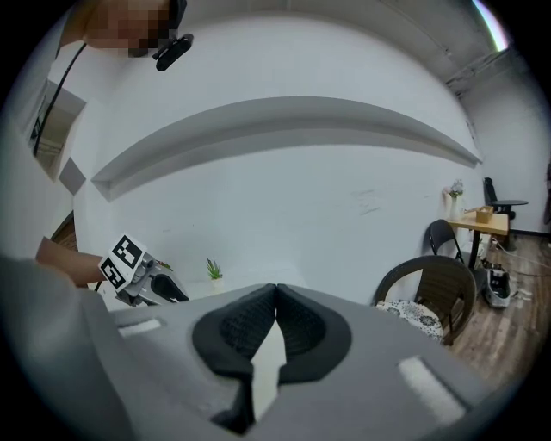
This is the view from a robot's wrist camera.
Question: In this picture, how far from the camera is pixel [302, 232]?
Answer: Approximately 59.8 cm.

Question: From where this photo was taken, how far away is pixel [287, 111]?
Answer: Approximately 49.5 cm.

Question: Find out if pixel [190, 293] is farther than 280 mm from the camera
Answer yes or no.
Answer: Yes.

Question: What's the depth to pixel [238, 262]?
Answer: Approximately 58.9 cm.

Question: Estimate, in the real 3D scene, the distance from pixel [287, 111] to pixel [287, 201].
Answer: Approximately 42.3 cm.

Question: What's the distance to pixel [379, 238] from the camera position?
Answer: Approximately 62.5 cm.

